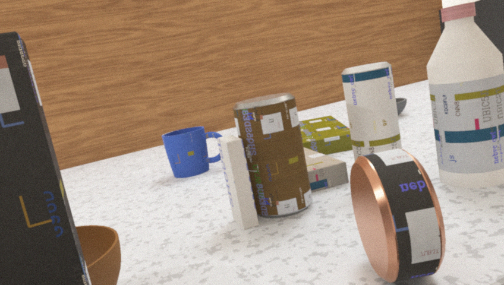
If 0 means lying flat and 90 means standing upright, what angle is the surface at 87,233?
roughly 87°
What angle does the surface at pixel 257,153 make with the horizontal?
roughly 90°
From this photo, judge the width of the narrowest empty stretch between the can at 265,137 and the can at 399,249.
roughly 11.1 centimetres
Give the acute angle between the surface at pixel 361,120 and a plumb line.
roughly 0°
